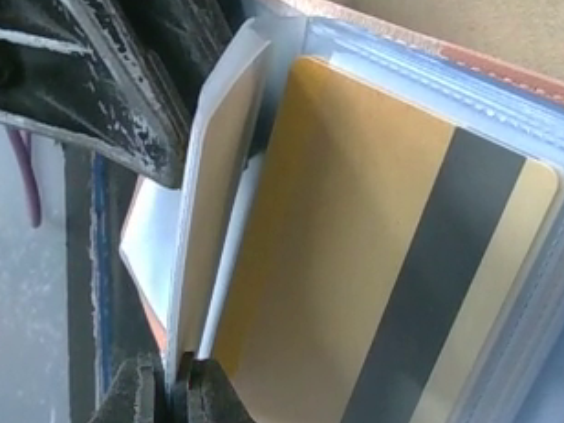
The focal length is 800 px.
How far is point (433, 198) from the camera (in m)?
0.138
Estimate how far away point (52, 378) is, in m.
0.470
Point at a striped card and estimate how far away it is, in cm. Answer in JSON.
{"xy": [405, 207], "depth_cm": 14.2}
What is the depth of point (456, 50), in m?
0.144
